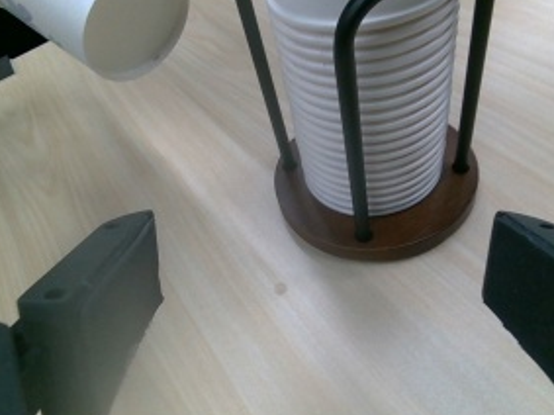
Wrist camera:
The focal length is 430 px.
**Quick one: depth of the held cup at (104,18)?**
Close to 15.8 cm.

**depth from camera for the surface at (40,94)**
38.3 cm, roughly.

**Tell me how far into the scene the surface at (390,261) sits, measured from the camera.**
Somewhere near 20.4 cm.

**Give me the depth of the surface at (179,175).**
27.5 cm or so.

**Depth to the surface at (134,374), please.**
About 19.6 cm.

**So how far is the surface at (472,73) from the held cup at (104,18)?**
It comes to 14.5 cm.

